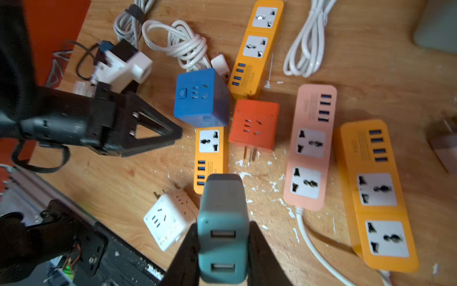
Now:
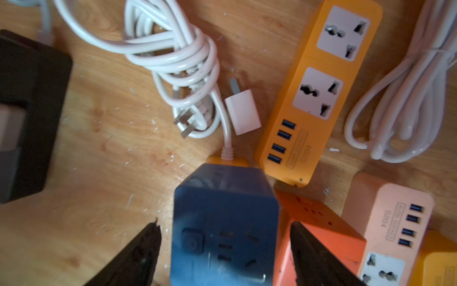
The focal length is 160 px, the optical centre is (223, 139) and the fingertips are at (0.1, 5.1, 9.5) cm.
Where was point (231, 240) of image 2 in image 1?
[196, 89]
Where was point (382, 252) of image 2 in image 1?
[308, 128]
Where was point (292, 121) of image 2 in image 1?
[243, 62]
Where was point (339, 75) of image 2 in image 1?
[265, 35]
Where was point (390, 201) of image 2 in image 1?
[307, 94]
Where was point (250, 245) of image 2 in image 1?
[204, 89]
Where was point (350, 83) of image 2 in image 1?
[271, 38]
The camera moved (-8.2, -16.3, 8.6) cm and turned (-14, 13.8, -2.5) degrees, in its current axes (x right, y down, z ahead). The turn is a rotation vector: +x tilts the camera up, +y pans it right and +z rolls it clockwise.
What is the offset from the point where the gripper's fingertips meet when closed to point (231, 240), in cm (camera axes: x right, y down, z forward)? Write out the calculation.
In image 1: (196, 89)
Lens distortion: small, but non-square pixels can throw off triangulation
Depth by eye ≈ 8.8 cm
Right of the camera ≈ 0.4 cm
Down from the camera ≈ 5.2 cm
Offset = (right, down, depth) − fingertips = (0.4, 5.2, 8.8) − (0.1, 5.1, 9.5) = (0.3, 0.1, -0.7) cm
Between the fingers? yes
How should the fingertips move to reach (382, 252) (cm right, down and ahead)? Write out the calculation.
In image 1: (308, 128)
Lens distortion: small
Without the rotation = (308, 128) rotated by (14, -13.8, 2.5) degrees = (267, 93)
Parallax in y = 93 − 252 = -159 px
Pixels from centre = 93 − 139 = -46 px
Depth = (focal length × move down − pixels from centre × move ahead) ÷ parallax = (160 × (-16.3) − (-46) × 8.6) ÷ (-159) = (-2608 − (-395.6)) ÷ (-159) = -2212.4 ÷ (-159) = 13.9 cm
Right of the camera ≈ 13.8 cm
Down from the camera ≈ 9.2 cm
Offset = (right, down, depth) − fingertips = (13.8, 9.2, 13.9) − (0.1, 5.1, 9.5) = (13.7, 4.1, 4.4) cm
Between the fingers? no
